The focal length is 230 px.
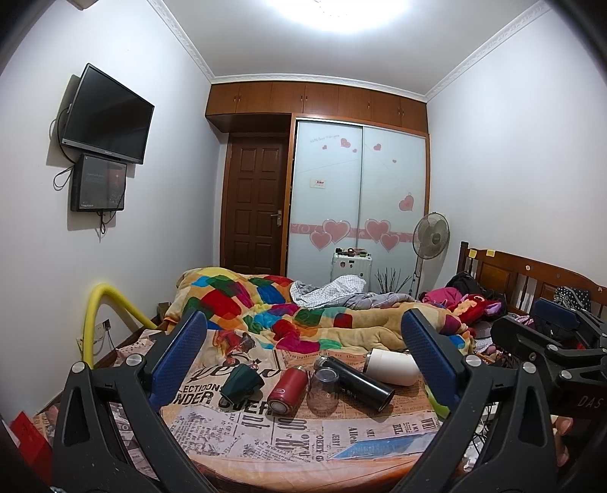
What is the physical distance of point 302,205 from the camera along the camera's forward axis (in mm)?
2367

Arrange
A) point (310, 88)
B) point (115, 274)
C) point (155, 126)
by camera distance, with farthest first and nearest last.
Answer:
1. point (310, 88)
2. point (155, 126)
3. point (115, 274)

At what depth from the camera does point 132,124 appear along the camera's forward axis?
1014 millimetres

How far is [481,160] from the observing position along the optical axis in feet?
4.417

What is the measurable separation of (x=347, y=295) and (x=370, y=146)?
1.786 metres

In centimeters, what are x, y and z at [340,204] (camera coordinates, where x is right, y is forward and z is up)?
(36.9, 235.6, 40.9)

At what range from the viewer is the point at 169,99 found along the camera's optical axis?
143.4 cm

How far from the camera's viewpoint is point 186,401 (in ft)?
1.325

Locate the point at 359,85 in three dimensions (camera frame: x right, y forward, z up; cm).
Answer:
(61.8, 212.9, 179.2)

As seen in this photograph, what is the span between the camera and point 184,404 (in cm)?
39.5

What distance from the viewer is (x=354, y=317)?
97.1 cm

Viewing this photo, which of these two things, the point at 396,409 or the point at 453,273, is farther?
the point at 453,273

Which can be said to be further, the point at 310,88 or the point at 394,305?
the point at 310,88

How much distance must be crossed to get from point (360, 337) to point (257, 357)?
0.406 metres

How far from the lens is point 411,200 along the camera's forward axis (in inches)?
91.48

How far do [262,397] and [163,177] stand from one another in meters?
1.851

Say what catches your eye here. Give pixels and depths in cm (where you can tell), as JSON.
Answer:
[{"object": "red bottle", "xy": [288, 389], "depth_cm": 41.3}, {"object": "black flask", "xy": [354, 381], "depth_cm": 44.1}, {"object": "colourful quilt", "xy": [273, 310], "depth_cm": 108.3}, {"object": "yellow tube", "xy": [91, 313]}, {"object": "clear glass", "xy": [323, 388]}, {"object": "dark green cup", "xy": [240, 383], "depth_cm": 41.9}]

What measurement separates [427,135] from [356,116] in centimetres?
86.6
